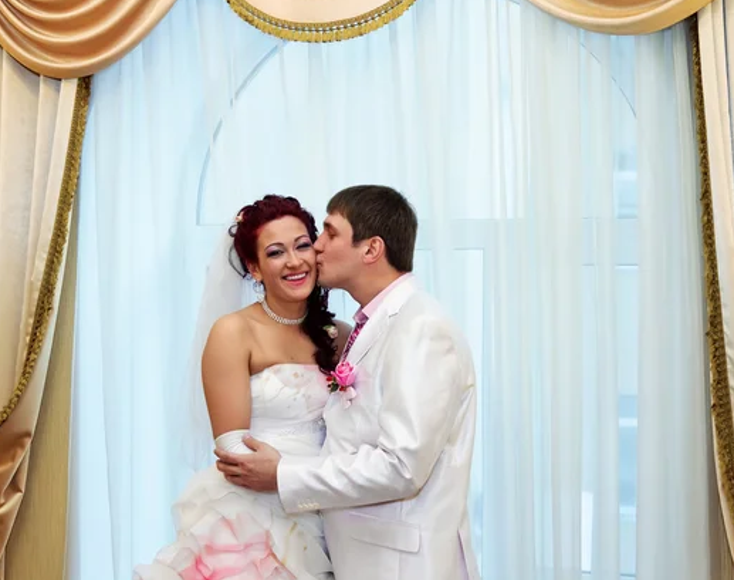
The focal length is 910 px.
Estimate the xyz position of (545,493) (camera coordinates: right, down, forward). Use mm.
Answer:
(594, 676, 3019)

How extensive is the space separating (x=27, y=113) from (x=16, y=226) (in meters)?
0.43

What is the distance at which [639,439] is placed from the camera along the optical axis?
2917mm

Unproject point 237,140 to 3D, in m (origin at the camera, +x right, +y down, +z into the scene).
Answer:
(-0.46, -0.53, 3.24)

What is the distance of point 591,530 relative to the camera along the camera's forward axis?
306 centimetres

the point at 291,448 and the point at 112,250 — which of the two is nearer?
the point at 291,448

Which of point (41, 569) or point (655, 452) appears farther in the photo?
point (41, 569)

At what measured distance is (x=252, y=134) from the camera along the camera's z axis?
327cm

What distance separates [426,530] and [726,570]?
123 centimetres

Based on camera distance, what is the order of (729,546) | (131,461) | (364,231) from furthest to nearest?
(131,461) > (729,546) > (364,231)

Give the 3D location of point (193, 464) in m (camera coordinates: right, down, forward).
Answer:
(-0.55, 0.55, 2.89)

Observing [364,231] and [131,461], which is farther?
[131,461]

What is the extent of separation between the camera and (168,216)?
3.38 meters

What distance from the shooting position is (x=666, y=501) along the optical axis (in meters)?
2.91

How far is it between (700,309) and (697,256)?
17 centimetres

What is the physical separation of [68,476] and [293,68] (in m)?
1.72

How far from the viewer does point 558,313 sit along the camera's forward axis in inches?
118

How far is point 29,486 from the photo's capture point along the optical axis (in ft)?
11.3

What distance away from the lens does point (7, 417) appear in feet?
10.9

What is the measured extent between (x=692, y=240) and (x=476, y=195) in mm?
721

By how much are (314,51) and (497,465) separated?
156cm

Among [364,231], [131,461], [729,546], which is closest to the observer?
[364,231]

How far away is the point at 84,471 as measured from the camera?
3.45m
